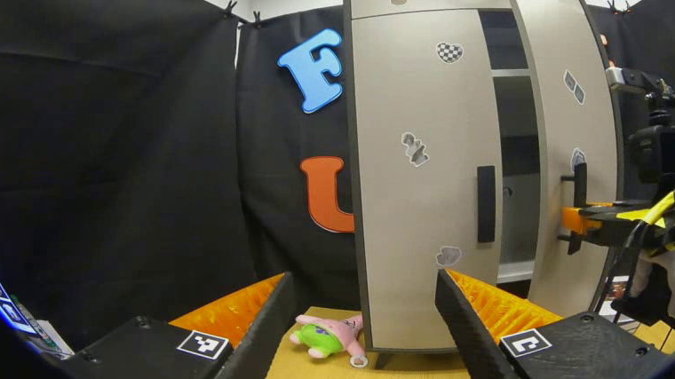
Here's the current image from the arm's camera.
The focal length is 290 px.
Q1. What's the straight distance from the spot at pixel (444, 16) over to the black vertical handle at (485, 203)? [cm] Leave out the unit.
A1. 38.8

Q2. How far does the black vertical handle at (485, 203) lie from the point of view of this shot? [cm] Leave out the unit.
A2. 42.1

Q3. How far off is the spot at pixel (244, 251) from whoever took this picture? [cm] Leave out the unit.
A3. 100.9

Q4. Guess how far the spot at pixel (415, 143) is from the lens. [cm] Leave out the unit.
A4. 44.6

